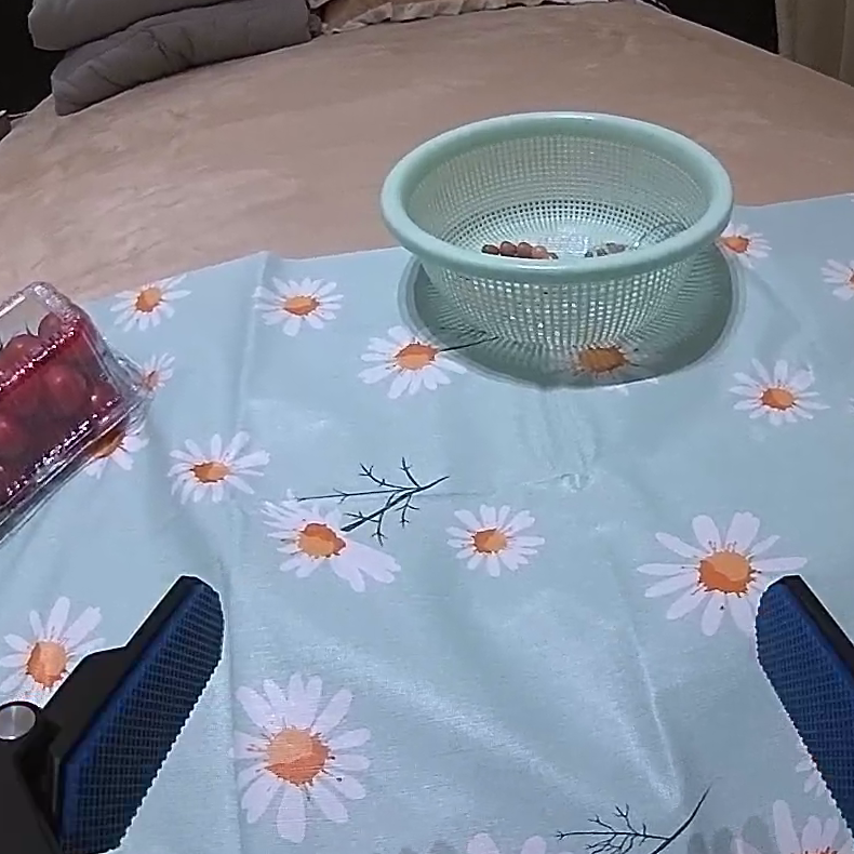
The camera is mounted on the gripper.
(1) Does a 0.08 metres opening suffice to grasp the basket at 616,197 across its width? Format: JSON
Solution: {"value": false}
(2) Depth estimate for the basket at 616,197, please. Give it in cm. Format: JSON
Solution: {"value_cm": 46.6}
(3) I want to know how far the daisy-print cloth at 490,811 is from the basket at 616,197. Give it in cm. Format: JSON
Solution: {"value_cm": 40.5}
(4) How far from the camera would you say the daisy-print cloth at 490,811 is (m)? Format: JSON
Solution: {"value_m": 0.198}
